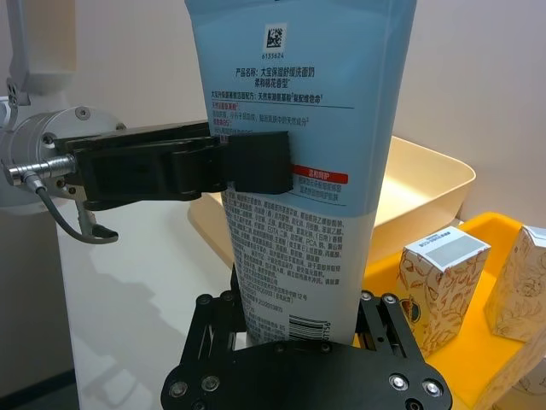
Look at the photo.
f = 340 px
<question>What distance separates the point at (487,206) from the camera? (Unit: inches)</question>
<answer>18.0 inches.</answer>
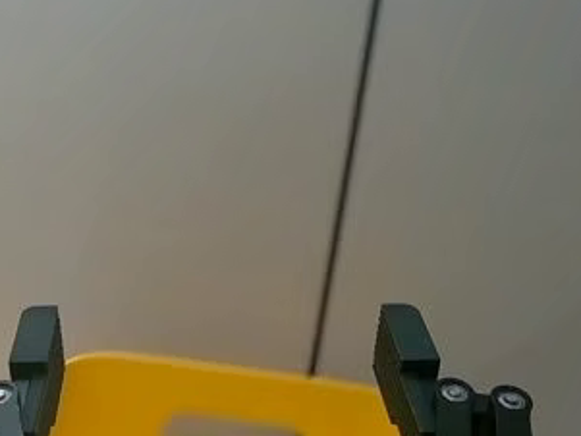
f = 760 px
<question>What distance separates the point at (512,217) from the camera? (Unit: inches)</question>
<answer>16.5 inches.</answer>
